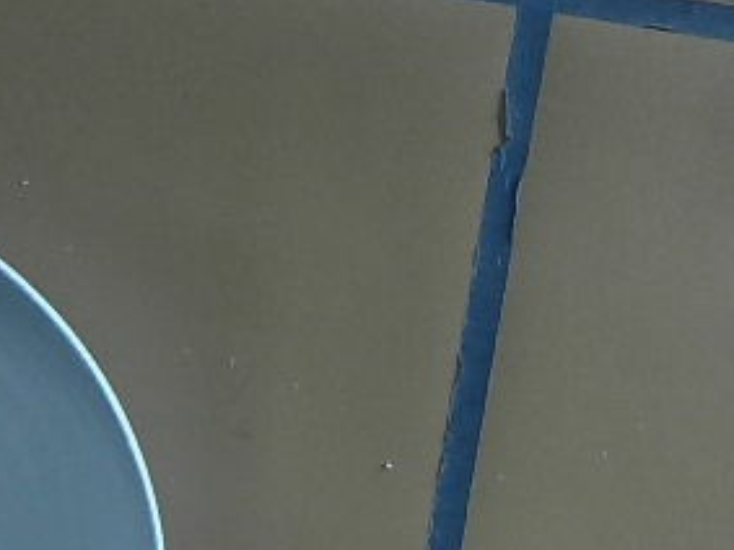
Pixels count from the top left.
Operator: What distance is pixel column 6, row 14 from the camera at, in cm? Round it.
Robot: Roughly 35 cm from the viewpoint.
Operator: distance from camera to pixel column 284, row 406, in cm? Round it.
Robot: That's 35 cm.
Operator: What's the distance to pixel column 475, row 460 from the camera position, in cm? Round it.
Robot: Estimated at 34 cm.
Operator: Find the depth of pixel column 413, row 47. I need it in cm. Round it.
Robot: Estimated at 34 cm.
Operator: Guess how far pixel column 491, row 42 is from the lens. I need it in cm. Round it.
Robot: Maybe 34 cm.
